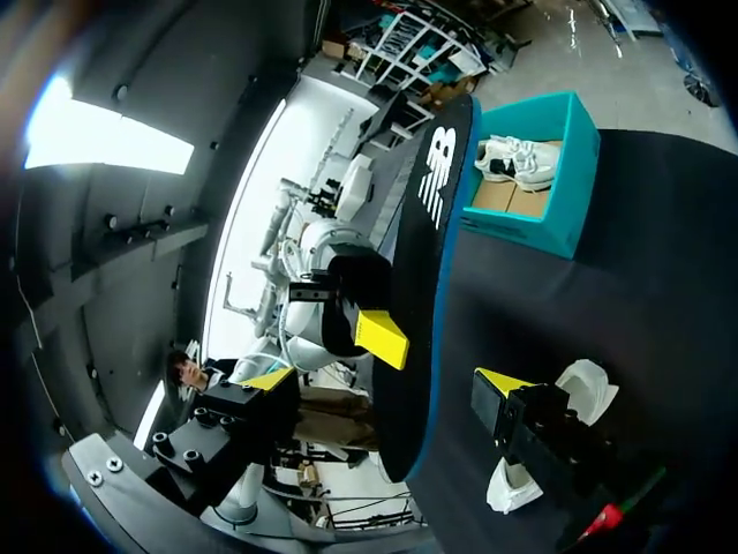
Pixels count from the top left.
### Quick sanity check: the surface at (419, 128) more than 5 m out from the camera?
Nope.

### From this vantage point, how far off is the surface at (351, 172)? Answer in meters. Digits only.
2.16

### Say the depth of the surface at (294, 464). Answer in meters. Digits only.
3.00

